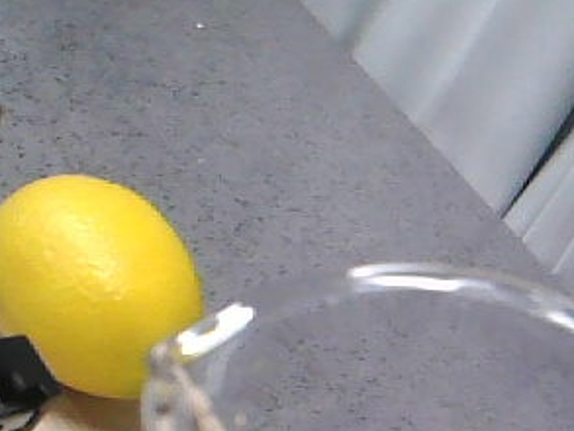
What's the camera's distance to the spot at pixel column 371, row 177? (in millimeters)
619 mm.
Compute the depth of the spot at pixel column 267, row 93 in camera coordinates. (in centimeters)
64.1 cm.
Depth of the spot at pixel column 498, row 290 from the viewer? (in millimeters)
116 mm.
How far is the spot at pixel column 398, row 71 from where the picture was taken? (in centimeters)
73.7 cm.
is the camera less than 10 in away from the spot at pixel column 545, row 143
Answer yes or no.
No.
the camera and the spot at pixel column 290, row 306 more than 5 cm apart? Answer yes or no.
Yes.
